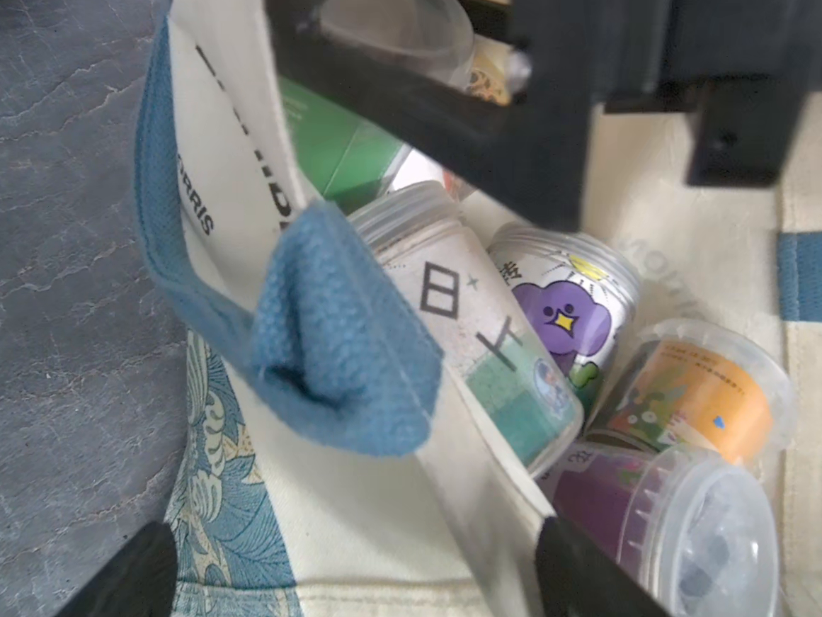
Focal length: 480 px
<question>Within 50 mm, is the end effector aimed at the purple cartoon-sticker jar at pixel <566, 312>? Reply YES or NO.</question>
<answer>NO</answer>
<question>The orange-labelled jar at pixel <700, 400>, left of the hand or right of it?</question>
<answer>right</answer>
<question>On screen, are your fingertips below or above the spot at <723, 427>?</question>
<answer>below</answer>
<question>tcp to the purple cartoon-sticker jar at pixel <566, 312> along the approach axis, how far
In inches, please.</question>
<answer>around 5.0 in</answer>
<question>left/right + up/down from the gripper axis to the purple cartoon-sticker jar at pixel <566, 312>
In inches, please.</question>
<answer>right 3.9 in, then down 1.1 in</answer>
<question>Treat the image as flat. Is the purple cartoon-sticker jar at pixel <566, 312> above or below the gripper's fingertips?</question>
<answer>above</answer>
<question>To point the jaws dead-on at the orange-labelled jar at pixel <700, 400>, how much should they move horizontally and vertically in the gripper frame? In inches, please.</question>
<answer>right 5.6 in, then down 1.7 in</answer>
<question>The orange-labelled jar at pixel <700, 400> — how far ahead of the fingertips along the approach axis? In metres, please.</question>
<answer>around 0.088 m</answer>
